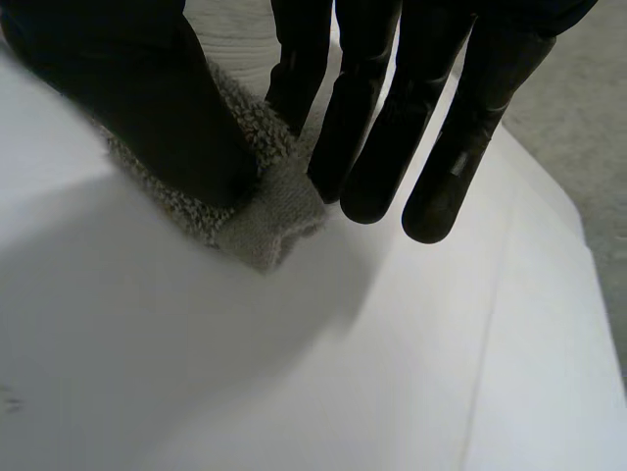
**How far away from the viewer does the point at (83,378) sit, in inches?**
4.0 inches

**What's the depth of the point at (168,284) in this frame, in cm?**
12.5 centimetres

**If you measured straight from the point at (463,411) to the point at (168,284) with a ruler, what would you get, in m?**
0.138 metres

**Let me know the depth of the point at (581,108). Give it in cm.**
54.0 centimetres

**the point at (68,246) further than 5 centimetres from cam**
yes

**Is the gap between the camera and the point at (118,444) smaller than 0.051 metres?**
no

